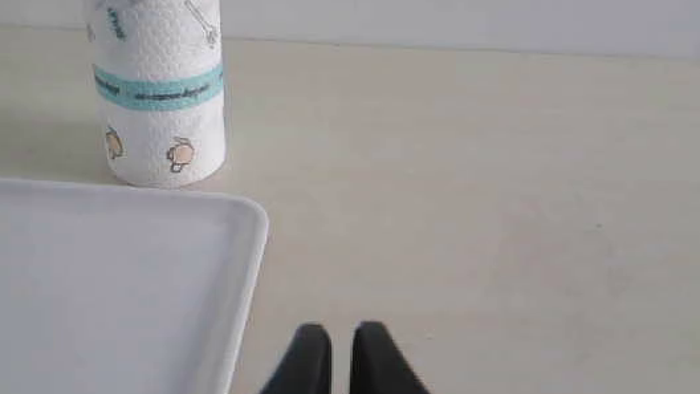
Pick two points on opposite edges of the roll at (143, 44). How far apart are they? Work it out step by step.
True span ~ 7.7 cm
Edges: (91, 47), (220, 42)
Span in pixels = sqrt((220 - 91)**2 + (47 - 42)**2) = 129 px
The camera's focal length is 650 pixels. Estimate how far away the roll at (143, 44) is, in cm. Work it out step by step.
Distance from the camera = focal length * true span / span in pixels = 650 * 7.7 / 129 = 38.8 cm
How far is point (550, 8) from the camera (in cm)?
63.7
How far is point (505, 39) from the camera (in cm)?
65.8
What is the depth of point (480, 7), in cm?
63.9
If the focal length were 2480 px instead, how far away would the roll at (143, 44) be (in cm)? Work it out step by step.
Distance from the camera = focal length * true span / span in pixels = 2480 * 7.7 / 129 = 148.0 cm
